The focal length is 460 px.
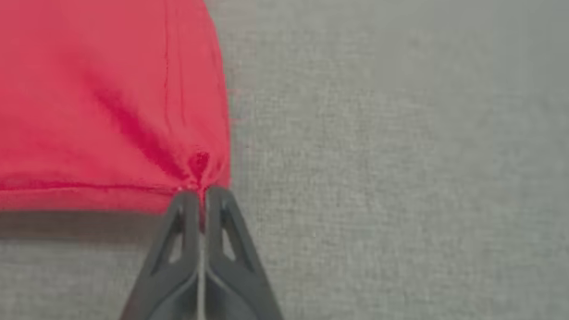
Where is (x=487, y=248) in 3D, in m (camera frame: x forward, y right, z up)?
(0.185, 0.072, -0.032)

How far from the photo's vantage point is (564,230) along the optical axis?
197 mm

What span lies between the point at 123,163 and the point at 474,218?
0.132 meters

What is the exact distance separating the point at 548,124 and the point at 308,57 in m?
0.110

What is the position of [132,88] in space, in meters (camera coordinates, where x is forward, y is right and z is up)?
(0.147, -0.051, 0.024)

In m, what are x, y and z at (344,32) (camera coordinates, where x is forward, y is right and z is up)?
(0.232, 0.029, 0.063)

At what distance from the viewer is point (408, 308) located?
6.50 inches

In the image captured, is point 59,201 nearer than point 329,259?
Yes

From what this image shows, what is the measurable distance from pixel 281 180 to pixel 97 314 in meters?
0.080

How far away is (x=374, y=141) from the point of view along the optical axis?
198 mm

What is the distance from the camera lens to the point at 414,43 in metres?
0.237

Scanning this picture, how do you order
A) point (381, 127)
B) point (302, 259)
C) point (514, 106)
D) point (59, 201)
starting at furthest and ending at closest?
point (514, 106)
point (381, 127)
point (302, 259)
point (59, 201)

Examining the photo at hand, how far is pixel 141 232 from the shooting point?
0.153 m

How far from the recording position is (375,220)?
0.179 m

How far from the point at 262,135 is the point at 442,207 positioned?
73 millimetres

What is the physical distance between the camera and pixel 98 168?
13.3 cm

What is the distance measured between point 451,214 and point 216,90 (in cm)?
10.1

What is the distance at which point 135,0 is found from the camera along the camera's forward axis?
172 millimetres

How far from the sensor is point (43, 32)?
0.524 feet

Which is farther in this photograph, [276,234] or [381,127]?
[381,127]

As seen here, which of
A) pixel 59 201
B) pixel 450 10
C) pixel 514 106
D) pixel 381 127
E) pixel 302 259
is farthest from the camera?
pixel 450 10

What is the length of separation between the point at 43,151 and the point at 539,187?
0.627 feet
